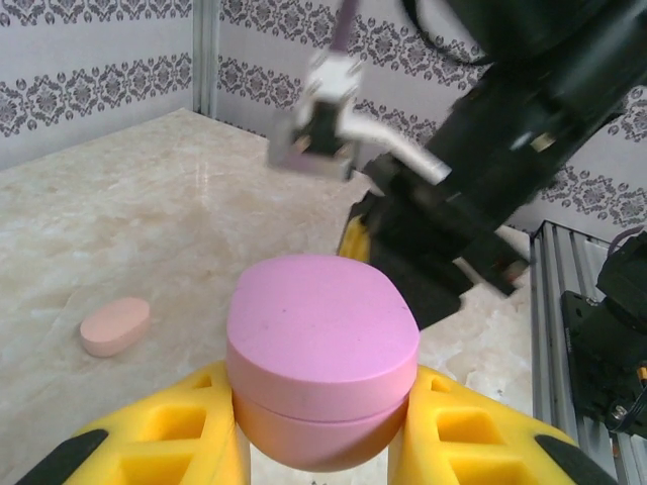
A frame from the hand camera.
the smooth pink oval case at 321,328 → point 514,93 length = 15 cm
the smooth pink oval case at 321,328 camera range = 8 cm
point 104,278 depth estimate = 41 cm
